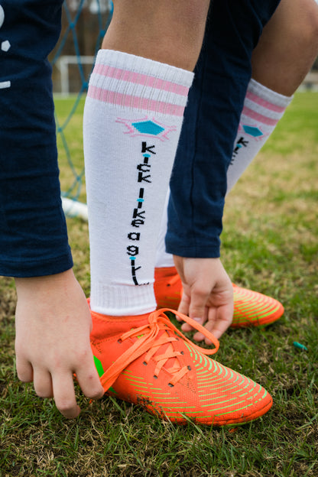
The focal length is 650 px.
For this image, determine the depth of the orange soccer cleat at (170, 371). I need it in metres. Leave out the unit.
0.715
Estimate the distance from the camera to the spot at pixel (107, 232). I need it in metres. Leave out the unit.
0.677
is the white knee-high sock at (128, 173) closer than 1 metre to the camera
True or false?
True
